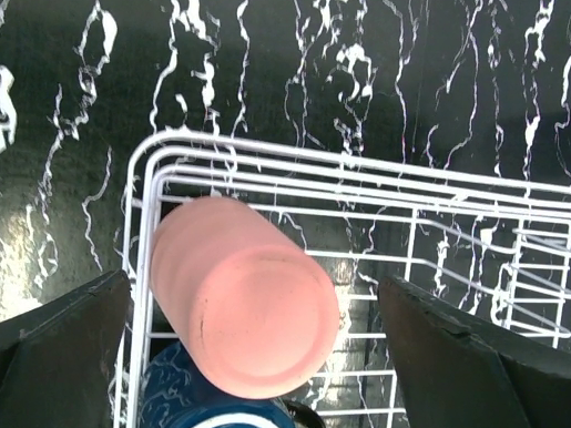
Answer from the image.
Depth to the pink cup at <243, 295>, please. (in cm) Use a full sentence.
The camera is separated from the pink cup at <243, 295> by 15.7 cm.
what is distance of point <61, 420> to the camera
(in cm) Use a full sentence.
The z-distance from the camera to point <61, 420> is 9.4 cm.
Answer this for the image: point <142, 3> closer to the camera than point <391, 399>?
Yes.
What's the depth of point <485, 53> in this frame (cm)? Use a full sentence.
Along the camera's viewing axis, point <485, 53> is 38.8 cm out.
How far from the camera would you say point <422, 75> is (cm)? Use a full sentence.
The estimated depth of point <422, 75> from the camera is 36.6 cm.
